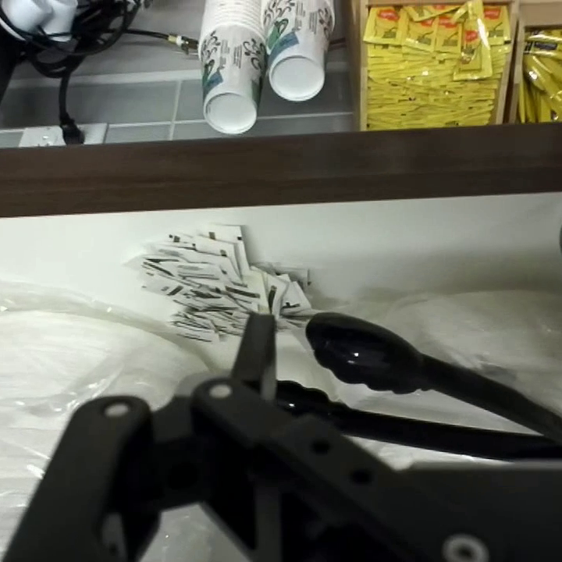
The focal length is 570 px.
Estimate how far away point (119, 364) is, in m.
0.371
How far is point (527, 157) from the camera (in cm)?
33.1
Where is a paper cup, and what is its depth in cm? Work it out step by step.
Pixel: (303, 55)
Opposite edges: (268, 50), (326, 50)
Apparent size = 326 - 268 = 58 px
Physical size ≈ 6.3 cm
Depth = focal length × physical size / apparent size = 570 × 6.3 / 58 = 61.9 cm
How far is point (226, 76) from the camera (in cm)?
62.5
